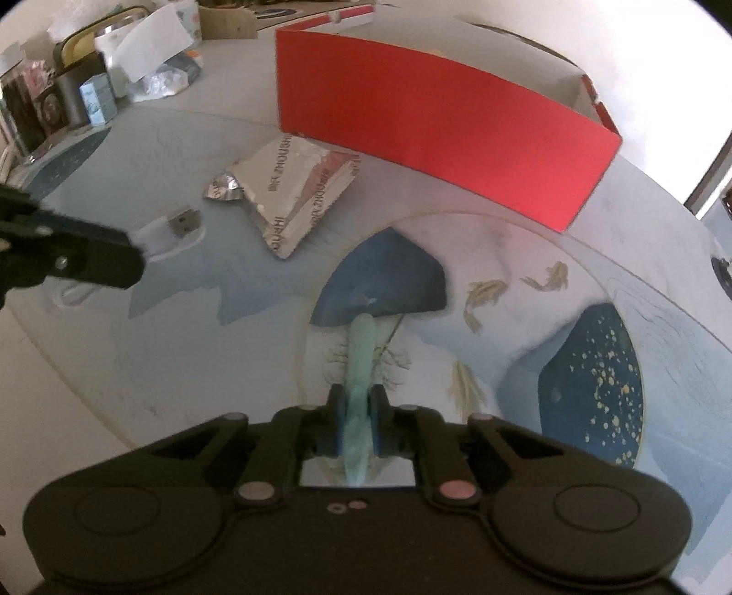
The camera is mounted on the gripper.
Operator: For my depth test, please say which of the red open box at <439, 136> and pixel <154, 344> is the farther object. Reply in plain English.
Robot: For the red open box at <439, 136> versus pixel <154, 344>, the deeper object is the red open box at <439, 136>.
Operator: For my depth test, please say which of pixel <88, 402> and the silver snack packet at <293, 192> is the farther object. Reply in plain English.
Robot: For pixel <88, 402> versus the silver snack packet at <293, 192>, the deeper object is the silver snack packet at <293, 192>.
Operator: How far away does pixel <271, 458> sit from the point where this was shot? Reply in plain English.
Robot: From where the picture was taken, pixel <271, 458> is about 67 millimetres away.
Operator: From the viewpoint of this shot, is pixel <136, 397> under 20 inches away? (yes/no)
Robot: yes
